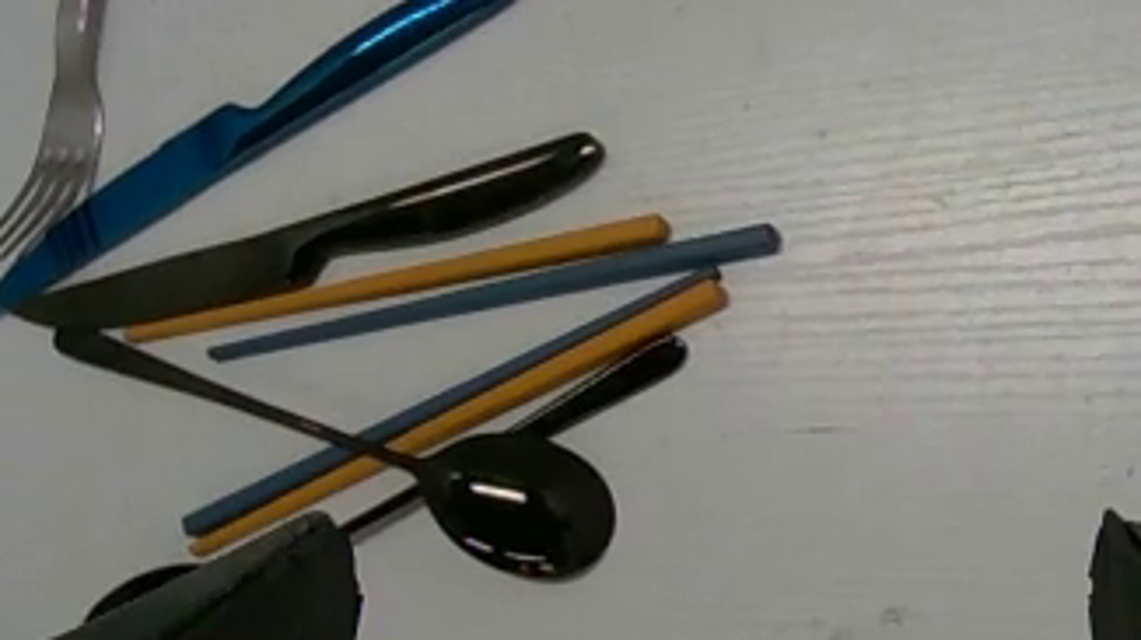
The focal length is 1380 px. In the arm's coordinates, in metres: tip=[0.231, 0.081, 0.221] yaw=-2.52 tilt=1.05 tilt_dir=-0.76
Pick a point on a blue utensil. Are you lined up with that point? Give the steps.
Blue utensil: at (750, 239)
Where the gripper would land if lowered vertically: (1016, 571)
Error right in the picture ≈ -0.069 m
Error up in the picture ≈ 0.089 m
Picture right, in the arm's axes = (cos(yaw), sin(yaw)) = (cos(-2.52), sin(-2.52)) = (-0.813, -0.582)
Picture up, in the arm's axes = (-sin(yaw), cos(yaw)) = (0.582, -0.813)
Move = error right × picture right + error up × picture up = -0.069 × (-0.813, -0.582) + 0.089 × (0.582, -0.813) = (0.108, -0.032) m
Goal = tip + move = (0.231, 0.081) + (0.108, -0.032) = (0.339, 0.049) m
Length of the move = √(0.108² + (-0.032)²) = 0.113 m
Lined up (within 0.02 m)? 0.113 ≥ 0.02, so no
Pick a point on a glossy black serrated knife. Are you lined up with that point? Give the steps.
Glossy black serrated knife: at (222, 274)
Where the gripper would land if lowered vertically: (1016, 571)
Error right in the picture ≈ -0.245 m
Error up in the picture ≈ 0.091 m
Picture right, in the arm's axes = (cos(yaw), sin(yaw)) = (cos(-2.52), sin(-2.52)) = (-0.813, -0.582)
Picture up, in the arm's axes = (-sin(yaw), cos(yaw)) = (0.582, -0.813)
Move = error right × picture right + error up × picture up = -0.245 × (-0.813, -0.582) + 0.091 × (0.582, -0.813) = (0.252, 0.069) m
Goal = tip + move = (0.231, 0.081) + (0.252, 0.069) = (0.483, 0.150) m
Length of the move = √(0.252² + 0.069²) = 0.261 m
Lined up (within 0.02 m)? 0.261 ≥ 0.02, so no
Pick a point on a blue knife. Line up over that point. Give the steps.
Blue knife: at (421, 26)
Where the gripper would land if lowered vertically: (1016, 571)
Error right in the picture ≈ -0.175 m
Error up in the picture ≈ 0.162 m
Picture right, in the arm's axes = (cos(yaw), sin(yaw)) = (cos(-2.52), sin(-2.52)) = (-0.813, -0.582)
Picture up, in the arm's axes = (-sin(yaw), cos(yaw)) = (0.582, -0.813)
Move = error right × picture right + error up × picture up = -0.175 × (-0.813, -0.582) + 0.162 × (0.582, -0.813) = (0.237, -0.030) m
Goal = tip + move = (0.231, 0.081) + (0.237, -0.030) = (0.468, 0.051) m
Length of the move = √(0.237² + (-0.030)²) = 0.239 m
Lined up to begin with (within 0.02 m)? 0.239 ≥ 0.02, so no
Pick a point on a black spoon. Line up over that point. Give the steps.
Black spoon: at (523, 501)
Where the gripper would land if lowered vertically: (1016, 571)
Error right in the picture ≈ -0.136 m
Error up in the picture ≈ 0.018 m
Picture right, in the arm's axes = (cos(yaw), sin(yaw)) = (cos(-2.52), sin(-2.52)) = (-0.813, -0.582)
Picture up, in the arm's axes = (-sin(yaw), cos(yaw)) = (0.582, -0.813)
Move = error right × picture right + error up × picture up = -0.136 × (-0.813, -0.582) + 0.018 × (0.582, -0.813) = (0.121, 0.065) m
Goal = tip + move = (0.231, 0.081) + (0.121, 0.065) = (0.352, 0.146) m
Length of the move = √(0.121² + 0.065²) = 0.137 m
Lined up to begin with (within 0.02 m)? 0.137 ≥ 0.02, so no
